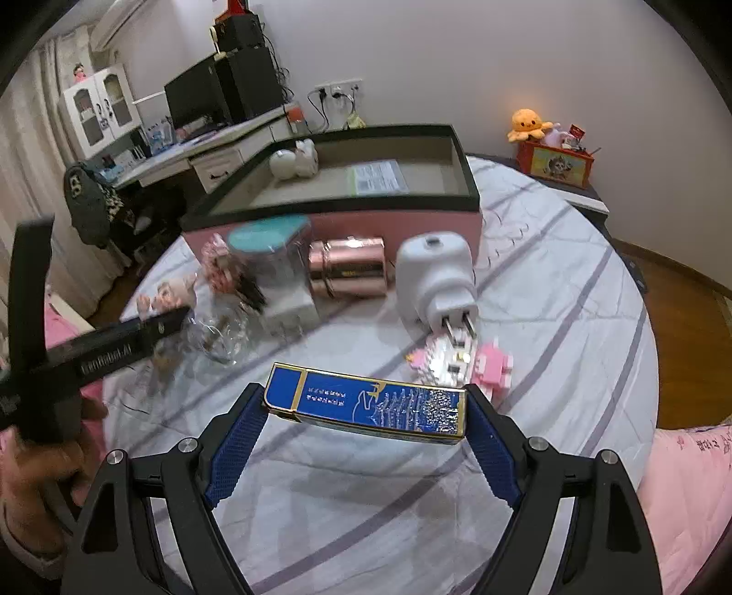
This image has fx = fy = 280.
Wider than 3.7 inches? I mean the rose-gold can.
No.
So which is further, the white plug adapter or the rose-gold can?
The rose-gold can.
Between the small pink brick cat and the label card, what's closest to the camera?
The small pink brick cat.
